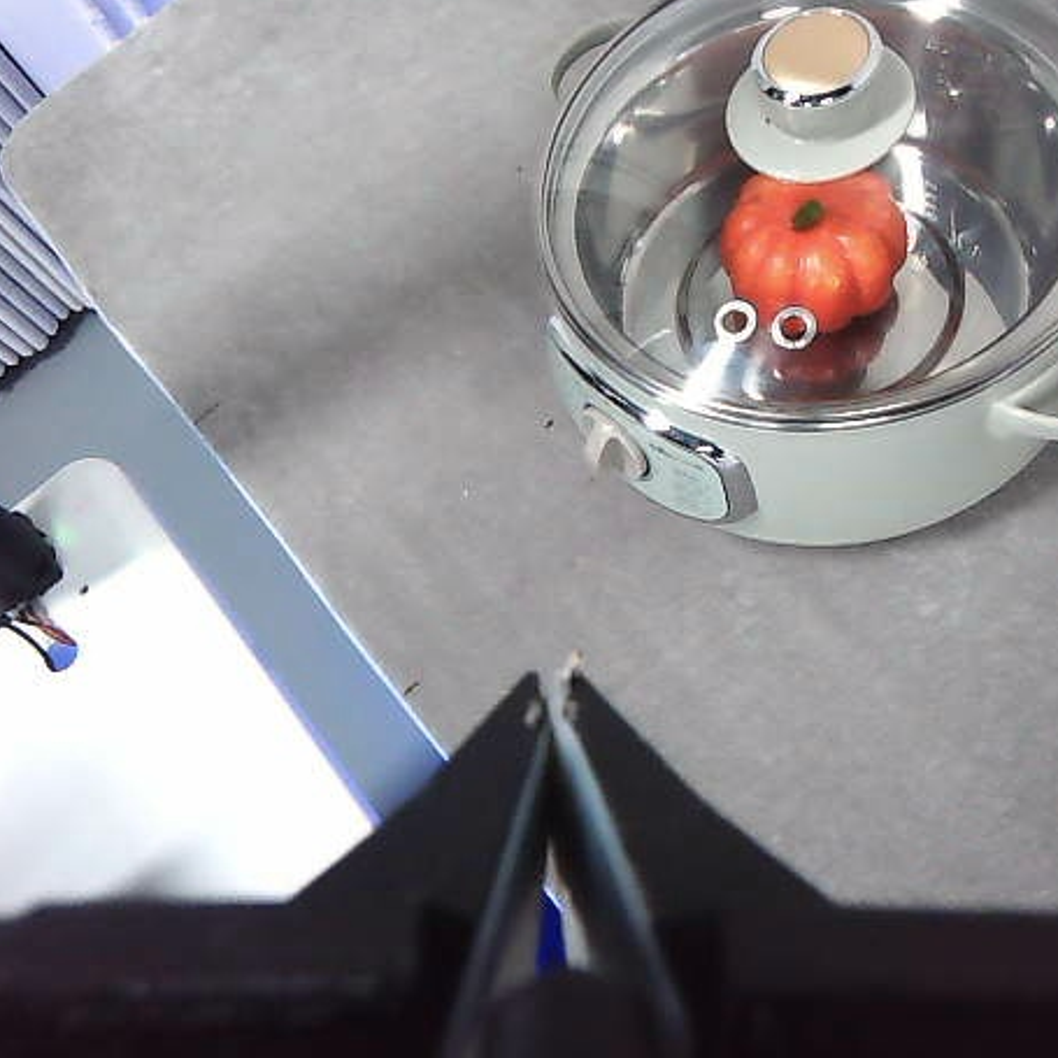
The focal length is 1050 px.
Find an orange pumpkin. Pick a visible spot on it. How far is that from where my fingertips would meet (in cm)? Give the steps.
Where the fingertips would meet: at (552, 698), depth ≈ 13.4 cm
Orange pumpkin: at (821, 245), depth ≈ 44.8 cm
Ahead = object depth − fingertip depth = 44.8 − 13.4 = 31.4 cm
Right of the fingertips ≈ 11.5 cm
Down from the fingertips ≈ -13.3 cm
Total distance = √(ahead² + right² + down²) = √(31.4² + 11.5² + (-13.3)²) = 36.0 cm
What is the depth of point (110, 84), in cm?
76.1
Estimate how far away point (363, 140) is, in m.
0.68
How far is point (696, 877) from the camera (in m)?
0.08
